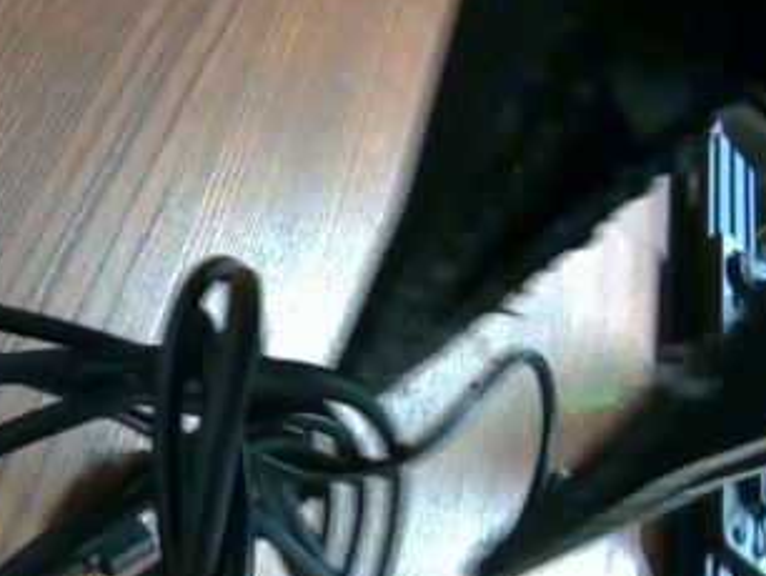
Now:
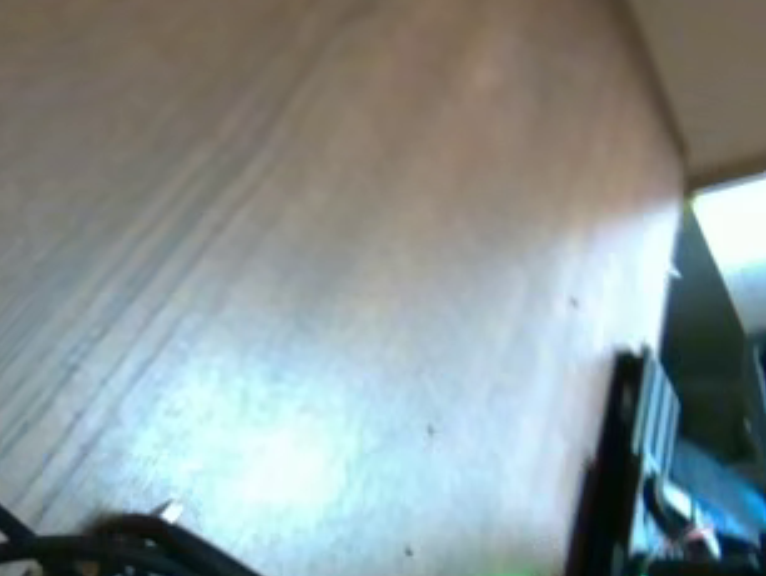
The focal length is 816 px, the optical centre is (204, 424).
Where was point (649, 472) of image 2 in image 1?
[731, 252]
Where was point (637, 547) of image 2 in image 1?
[727, 328]
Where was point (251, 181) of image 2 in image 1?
[216, 28]
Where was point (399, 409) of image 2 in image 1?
hidden
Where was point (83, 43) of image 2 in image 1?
out of view
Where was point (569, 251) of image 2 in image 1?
hidden
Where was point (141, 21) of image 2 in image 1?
out of view
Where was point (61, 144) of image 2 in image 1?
out of view
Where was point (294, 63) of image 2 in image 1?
out of view
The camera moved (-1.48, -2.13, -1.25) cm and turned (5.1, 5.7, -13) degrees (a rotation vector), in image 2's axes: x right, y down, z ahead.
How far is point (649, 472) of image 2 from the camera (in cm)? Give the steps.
Same point in image 1: (731, 252)
Lens distortion: small
Without the rotation = (731, 252) rotated by (-5.1, -5.7, 13) degrees = (635, 439)
Disparity in y = 439 − 472 = -33 px
Pixels from centre = 439 − 424 = 15 px
Depth = (focal length × move down − pixels from centre × move ahead) / disparity = (816 × (-2.13) − 15 × (-1.25)) / (-33) = (-1738.08 − (-18.75)) / (-33) = -1719.33 / (-33) = 52.1 cm
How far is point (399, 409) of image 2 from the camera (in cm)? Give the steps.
Same point in image 1: hidden, so can't triangulate
Depth ≈ 37.8 cm
